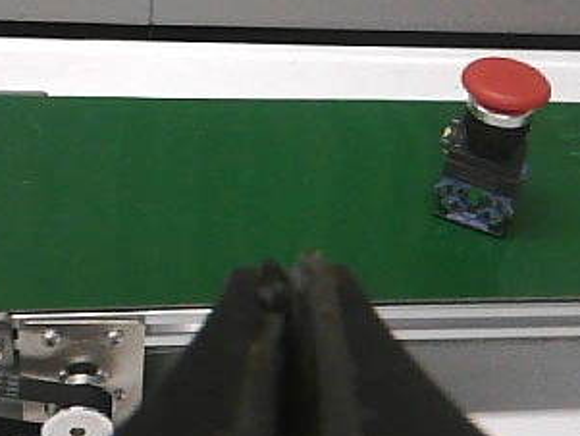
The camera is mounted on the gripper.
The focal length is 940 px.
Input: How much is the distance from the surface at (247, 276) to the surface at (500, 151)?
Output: approx 31.8 centimeters
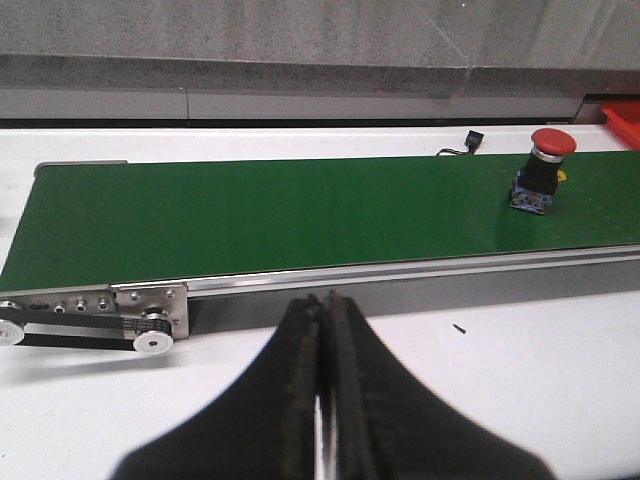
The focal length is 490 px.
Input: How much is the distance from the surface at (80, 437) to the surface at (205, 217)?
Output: approx 18.3 centimeters
